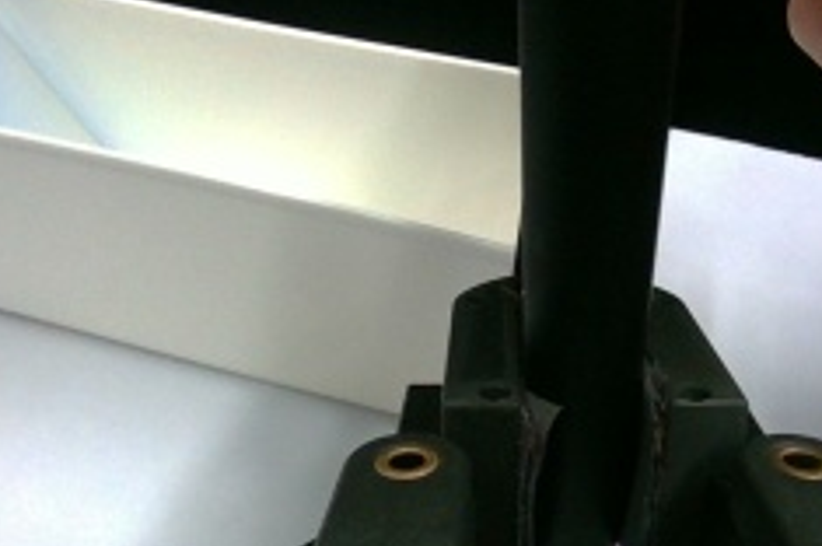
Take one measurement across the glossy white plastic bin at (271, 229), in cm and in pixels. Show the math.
Actual span ≈ 12.5 cm
Edges: (103, 334), (165, 8)
Span in the image = sqrt((165 - 103)^2 + (334 - 8)^2) = 332 px
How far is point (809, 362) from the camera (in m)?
0.312
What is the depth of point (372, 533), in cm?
6.3
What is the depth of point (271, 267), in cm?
23.0
